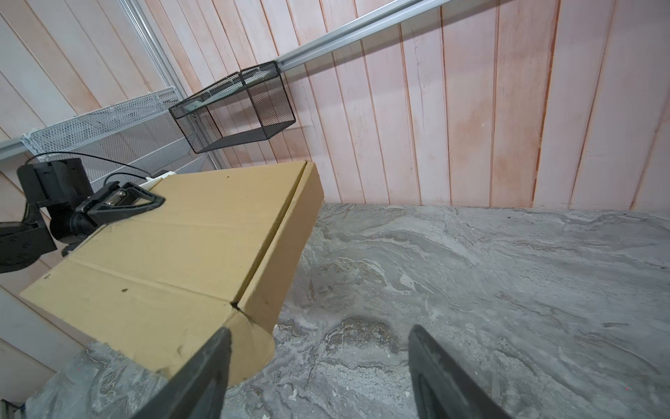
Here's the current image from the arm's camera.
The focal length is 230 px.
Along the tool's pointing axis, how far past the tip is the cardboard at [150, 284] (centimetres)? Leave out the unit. 9.7
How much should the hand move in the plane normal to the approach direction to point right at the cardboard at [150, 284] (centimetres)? left by 14.7, down by 6.6
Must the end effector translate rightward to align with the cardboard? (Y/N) N
